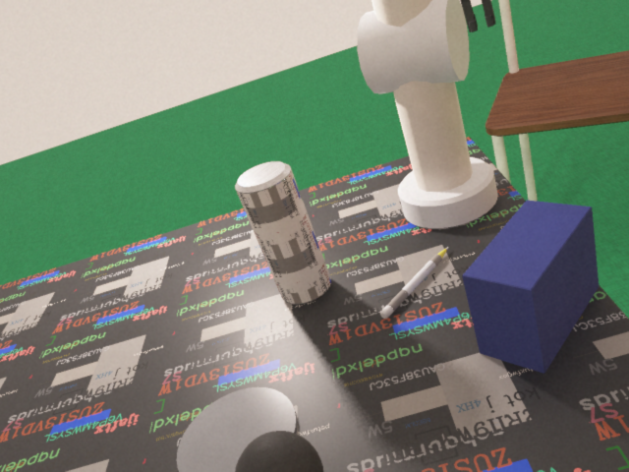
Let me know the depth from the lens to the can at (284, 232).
529 mm
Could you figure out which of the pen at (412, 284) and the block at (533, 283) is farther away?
the pen
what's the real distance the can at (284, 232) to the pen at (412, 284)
125 mm
